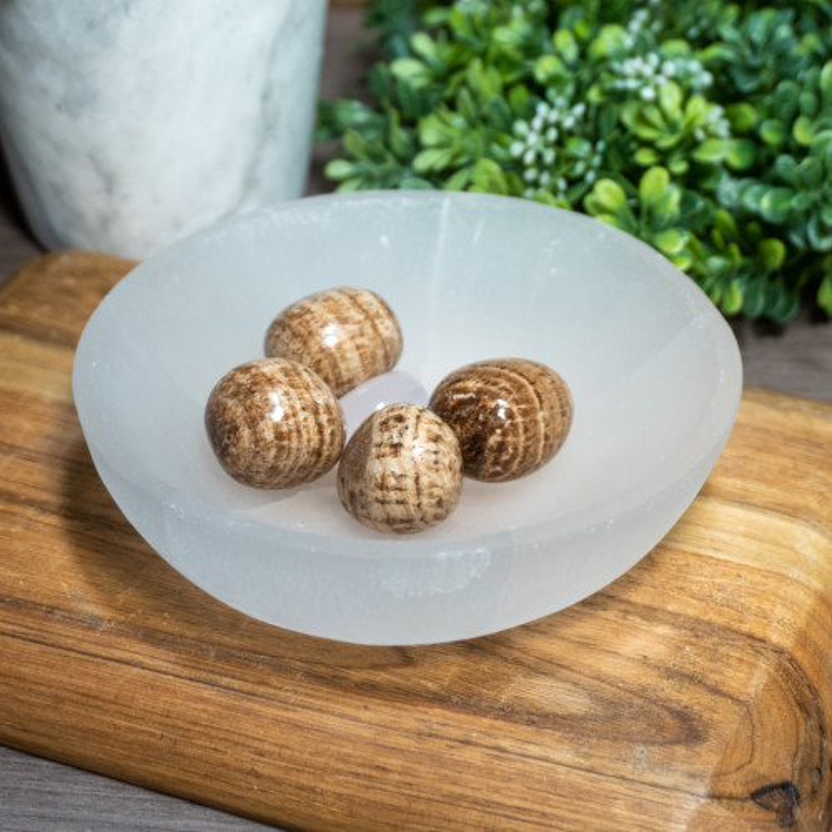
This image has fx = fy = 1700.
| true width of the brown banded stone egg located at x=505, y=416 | 25 mm |
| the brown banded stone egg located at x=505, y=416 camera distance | 336 mm |
